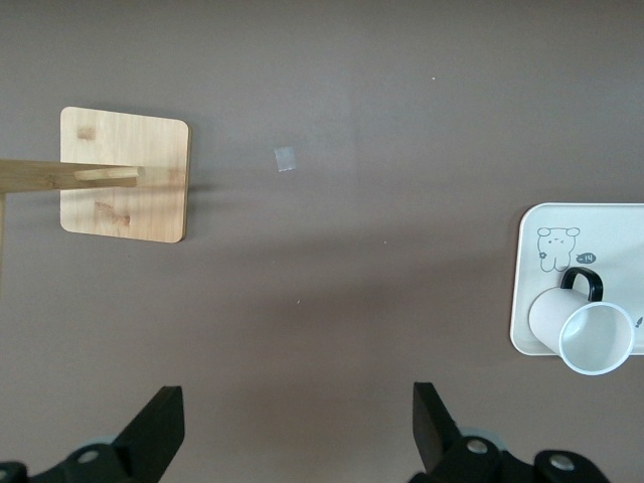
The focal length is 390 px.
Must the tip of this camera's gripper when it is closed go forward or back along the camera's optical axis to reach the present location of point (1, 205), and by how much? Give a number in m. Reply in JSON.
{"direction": "forward", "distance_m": 0.137}

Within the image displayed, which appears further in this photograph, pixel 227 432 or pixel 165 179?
pixel 227 432

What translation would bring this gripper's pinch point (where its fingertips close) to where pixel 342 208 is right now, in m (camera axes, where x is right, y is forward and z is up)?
(0.034, 0.361, 0.112)

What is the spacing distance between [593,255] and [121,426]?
72.6cm

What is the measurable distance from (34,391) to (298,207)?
0.468 metres

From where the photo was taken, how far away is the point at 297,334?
0.554 m

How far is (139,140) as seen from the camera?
496 millimetres

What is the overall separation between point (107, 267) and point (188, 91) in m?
0.262

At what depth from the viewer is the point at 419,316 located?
553 millimetres

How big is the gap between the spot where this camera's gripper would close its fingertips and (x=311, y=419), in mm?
457

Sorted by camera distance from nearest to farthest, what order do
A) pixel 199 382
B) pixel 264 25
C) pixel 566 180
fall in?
pixel 264 25
pixel 566 180
pixel 199 382

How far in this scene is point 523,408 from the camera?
582 millimetres

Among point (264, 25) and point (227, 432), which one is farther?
point (227, 432)

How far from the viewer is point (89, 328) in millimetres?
546

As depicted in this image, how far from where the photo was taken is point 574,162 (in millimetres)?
521

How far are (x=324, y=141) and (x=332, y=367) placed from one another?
318mm

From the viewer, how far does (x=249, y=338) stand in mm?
554

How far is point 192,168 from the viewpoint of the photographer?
0.511 m

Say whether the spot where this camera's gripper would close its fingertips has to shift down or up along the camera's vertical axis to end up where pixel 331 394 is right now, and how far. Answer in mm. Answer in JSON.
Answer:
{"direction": "down", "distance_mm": 157}

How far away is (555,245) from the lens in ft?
1.772

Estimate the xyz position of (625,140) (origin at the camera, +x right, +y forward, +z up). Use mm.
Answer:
(402, 517, 141)

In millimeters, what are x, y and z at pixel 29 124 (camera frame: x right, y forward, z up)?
(-380, 497, 156)

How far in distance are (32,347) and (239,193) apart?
372mm

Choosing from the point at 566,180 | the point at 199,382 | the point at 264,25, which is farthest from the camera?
the point at 199,382

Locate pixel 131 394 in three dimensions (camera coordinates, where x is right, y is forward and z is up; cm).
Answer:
(-28.3, 56.5, -21.8)

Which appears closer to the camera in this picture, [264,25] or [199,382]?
[264,25]

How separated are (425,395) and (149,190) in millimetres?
474
